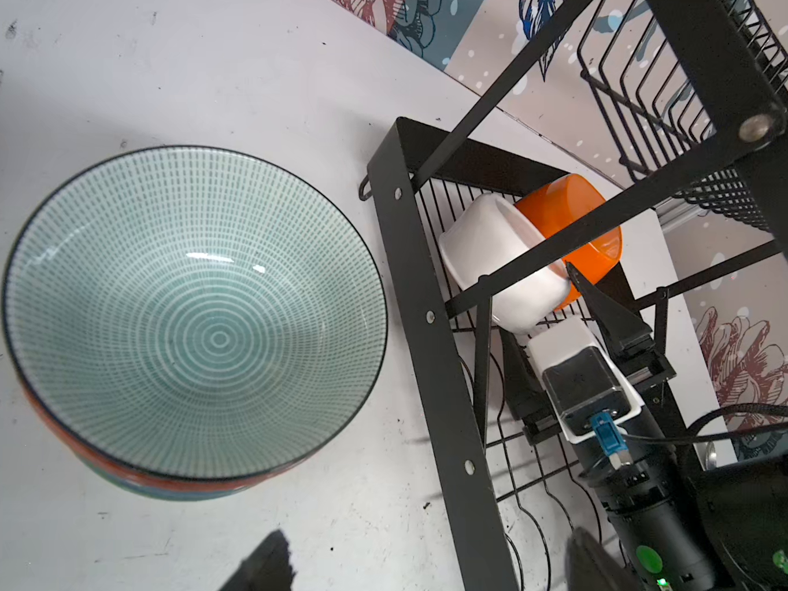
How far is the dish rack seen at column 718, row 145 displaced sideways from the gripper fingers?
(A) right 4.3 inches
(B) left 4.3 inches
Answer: (A)
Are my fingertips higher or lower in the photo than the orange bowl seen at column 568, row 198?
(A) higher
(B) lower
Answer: (B)
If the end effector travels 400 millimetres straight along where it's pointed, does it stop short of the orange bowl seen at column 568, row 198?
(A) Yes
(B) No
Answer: (B)
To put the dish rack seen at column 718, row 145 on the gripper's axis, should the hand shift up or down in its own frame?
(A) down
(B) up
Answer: (B)
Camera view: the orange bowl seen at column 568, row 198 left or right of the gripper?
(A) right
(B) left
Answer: (A)
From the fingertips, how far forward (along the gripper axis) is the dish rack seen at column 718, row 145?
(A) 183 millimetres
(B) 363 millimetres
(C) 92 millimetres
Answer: (C)
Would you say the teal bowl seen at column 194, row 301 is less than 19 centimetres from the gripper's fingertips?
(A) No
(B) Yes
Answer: (B)
